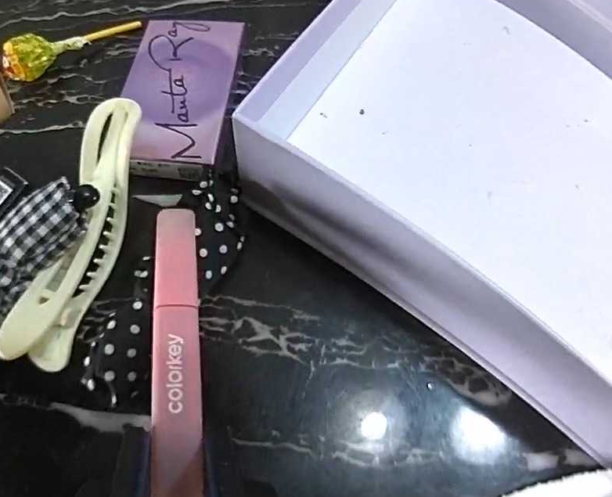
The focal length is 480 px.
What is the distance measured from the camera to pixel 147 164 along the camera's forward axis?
0.634 feet

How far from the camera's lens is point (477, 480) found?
0.551 feet

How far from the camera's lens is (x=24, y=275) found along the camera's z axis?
0.155 metres

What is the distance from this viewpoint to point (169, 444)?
0.100m

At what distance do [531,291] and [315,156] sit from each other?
111 millimetres

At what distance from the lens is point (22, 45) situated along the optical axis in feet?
0.663

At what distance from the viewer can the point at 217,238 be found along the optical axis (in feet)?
0.585

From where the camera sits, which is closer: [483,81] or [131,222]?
[131,222]

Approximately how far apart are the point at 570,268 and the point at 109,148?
0.680ft

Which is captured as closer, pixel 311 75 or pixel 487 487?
pixel 487 487

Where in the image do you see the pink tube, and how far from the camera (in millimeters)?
[177, 360], 117 millimeters

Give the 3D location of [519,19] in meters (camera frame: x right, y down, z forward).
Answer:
(0.144, -0.145, 0.262)

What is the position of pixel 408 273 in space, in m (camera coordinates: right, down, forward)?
(0.036, 0.008, 0.164)

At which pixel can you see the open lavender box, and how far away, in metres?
(484, 133), 0.223 metres

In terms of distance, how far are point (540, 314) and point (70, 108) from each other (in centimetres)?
24.2

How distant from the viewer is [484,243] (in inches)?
7.93

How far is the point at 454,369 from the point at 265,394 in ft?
0.252

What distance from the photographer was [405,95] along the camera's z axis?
0.742ft

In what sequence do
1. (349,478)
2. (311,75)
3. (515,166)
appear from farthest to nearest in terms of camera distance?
(515,166) → (311,75) → (349,478)
